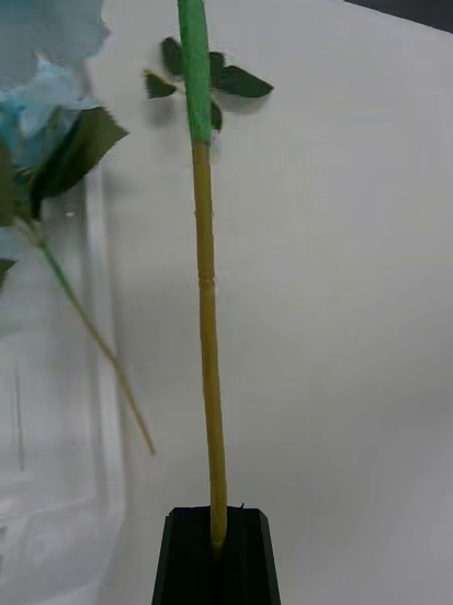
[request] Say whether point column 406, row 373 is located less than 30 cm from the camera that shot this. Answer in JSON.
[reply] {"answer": false}
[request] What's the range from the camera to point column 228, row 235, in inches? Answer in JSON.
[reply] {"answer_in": 16.6}
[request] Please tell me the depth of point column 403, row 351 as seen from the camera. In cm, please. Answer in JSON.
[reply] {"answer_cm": 49.4}
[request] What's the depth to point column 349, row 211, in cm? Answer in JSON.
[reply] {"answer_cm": 48.9}
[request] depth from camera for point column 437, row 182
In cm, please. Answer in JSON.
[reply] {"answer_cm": 55.7}
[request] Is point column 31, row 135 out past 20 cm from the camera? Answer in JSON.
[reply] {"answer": true}
